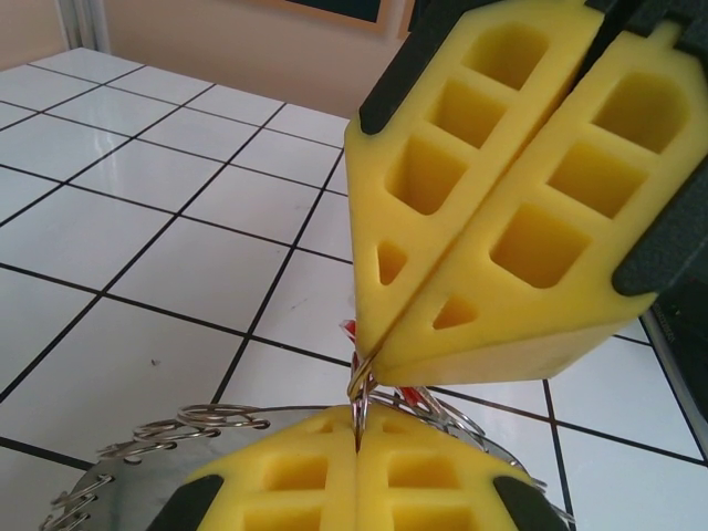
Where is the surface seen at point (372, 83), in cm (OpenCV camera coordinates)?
(2.8, -25.4, 60.1)

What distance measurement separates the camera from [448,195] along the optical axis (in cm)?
6.6

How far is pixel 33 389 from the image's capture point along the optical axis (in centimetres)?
22.5

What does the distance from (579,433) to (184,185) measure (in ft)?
1.19

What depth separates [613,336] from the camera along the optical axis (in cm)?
34.7

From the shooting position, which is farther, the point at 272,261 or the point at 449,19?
the point at 272,261

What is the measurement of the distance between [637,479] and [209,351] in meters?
0.27

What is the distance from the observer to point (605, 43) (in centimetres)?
6.8

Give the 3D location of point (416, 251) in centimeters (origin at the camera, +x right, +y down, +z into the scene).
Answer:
(1.0, -0.2, 6.5)

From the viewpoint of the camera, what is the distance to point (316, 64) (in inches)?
23.64

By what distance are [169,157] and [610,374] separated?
1.390ft

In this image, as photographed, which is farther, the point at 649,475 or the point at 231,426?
the point at 649,475

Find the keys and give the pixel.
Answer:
(347, 329)

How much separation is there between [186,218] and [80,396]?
0.555ft

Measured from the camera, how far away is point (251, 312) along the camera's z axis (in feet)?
0.97

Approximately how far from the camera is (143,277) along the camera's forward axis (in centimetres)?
30.0

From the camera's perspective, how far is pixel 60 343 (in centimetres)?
24.9

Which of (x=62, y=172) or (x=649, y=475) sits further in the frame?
(x=62, y=172)
